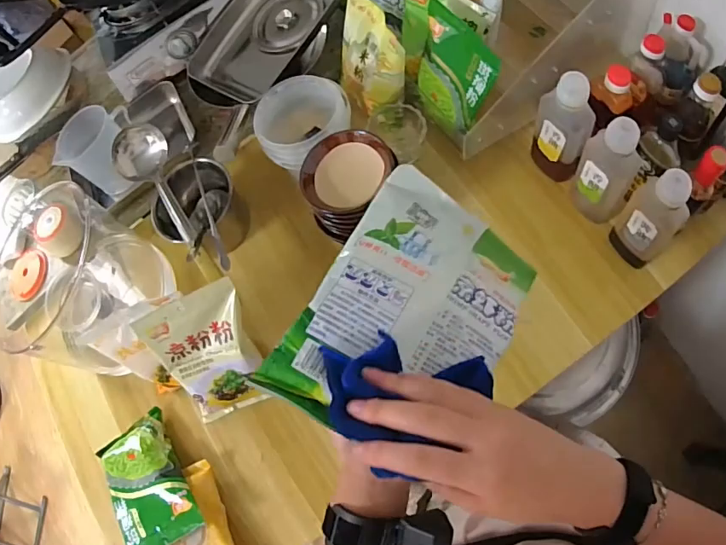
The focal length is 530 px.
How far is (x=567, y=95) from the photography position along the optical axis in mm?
585

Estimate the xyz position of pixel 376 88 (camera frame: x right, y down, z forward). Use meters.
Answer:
(0.018, -0.281, 0.769)

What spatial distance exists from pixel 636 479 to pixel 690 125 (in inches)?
21.35

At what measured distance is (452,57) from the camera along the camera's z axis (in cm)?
66.4

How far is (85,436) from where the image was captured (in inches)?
30.19

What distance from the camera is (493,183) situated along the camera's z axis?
775mm

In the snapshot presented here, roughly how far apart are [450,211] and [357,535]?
257mm

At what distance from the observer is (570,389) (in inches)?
41.70

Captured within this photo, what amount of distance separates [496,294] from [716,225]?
0.56 meters

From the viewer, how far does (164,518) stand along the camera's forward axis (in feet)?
2.13

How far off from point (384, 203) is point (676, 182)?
1.156 ft

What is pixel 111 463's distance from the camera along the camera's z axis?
699mm

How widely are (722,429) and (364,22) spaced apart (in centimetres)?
131.0

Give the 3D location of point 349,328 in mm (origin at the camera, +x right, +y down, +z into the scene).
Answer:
(-9, 37, 345)

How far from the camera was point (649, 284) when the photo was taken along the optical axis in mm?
676

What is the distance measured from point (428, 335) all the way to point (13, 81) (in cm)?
103.1

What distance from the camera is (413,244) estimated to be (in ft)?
1.24

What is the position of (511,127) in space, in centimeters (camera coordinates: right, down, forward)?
(22.3, -22.5, 76.0)
